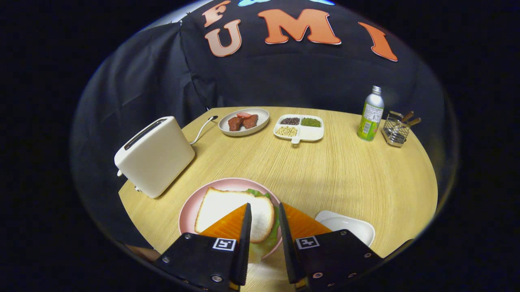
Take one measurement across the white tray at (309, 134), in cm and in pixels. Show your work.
Actual size ≈ 16.1 cm
Opposite edges: (273, 128), (324, 130)
Size in the image = √((324 - 273)² + (130 - 128)²) = 51 px
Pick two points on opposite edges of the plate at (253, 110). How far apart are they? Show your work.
Actual size ≈ 20.0 cm
Opposite edges: (219, 128), (269, 116)
Size in the image = √((269 - 219)² + (128 - 116)²) = 51 px
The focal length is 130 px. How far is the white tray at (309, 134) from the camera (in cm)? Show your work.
Distance from the camera = focal length · actual size / size in the image = 130 · 16.1 / 51 = 41.0 cm
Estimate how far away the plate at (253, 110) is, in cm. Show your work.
Distance from the camera = focal length · actual size / size in the image = 130 · 20.0 / 51 = 51.0 cm
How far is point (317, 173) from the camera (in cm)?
27.9
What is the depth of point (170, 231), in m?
0.186
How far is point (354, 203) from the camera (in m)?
0.200
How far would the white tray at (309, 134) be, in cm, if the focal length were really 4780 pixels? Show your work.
Distance from the camera = focal length · actual size / size in the image = 4780 · 16.1 / 51 = 1509.0 cm
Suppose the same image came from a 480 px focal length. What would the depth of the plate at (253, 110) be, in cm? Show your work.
Distance from the camera = focal length · actual size / size in the image = 480 · 20.0 / 51 = 188.2 cm
